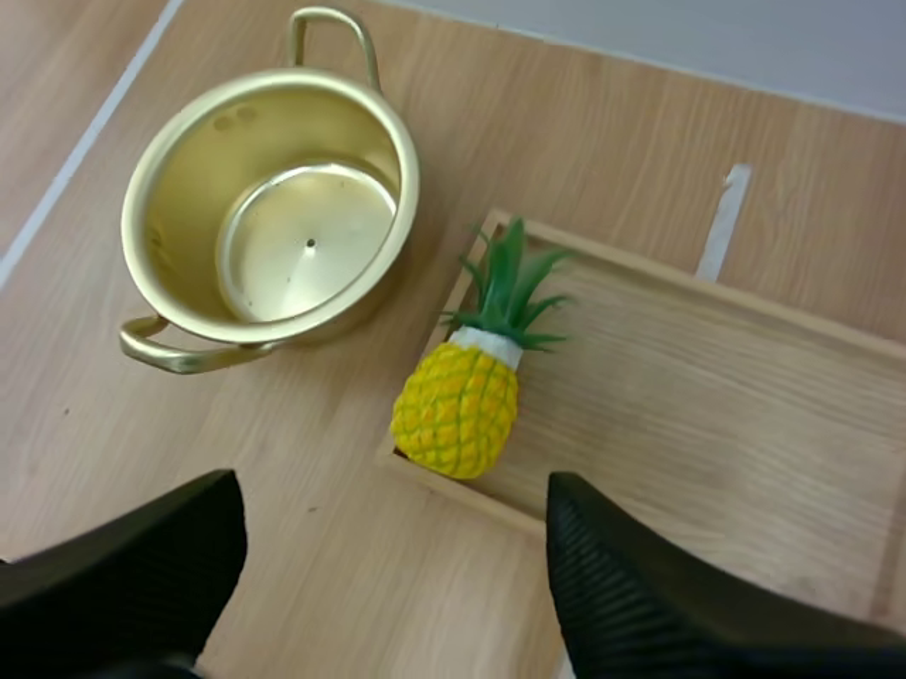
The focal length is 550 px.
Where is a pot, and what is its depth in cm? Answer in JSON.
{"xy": [269, 208], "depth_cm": 36.7}
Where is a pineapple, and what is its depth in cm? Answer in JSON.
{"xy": [455, 409], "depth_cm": 25.0}
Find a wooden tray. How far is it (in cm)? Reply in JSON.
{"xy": [738, 418], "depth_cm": 28.8}
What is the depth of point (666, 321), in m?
0.306
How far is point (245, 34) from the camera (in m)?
0.419
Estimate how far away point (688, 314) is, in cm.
30.6
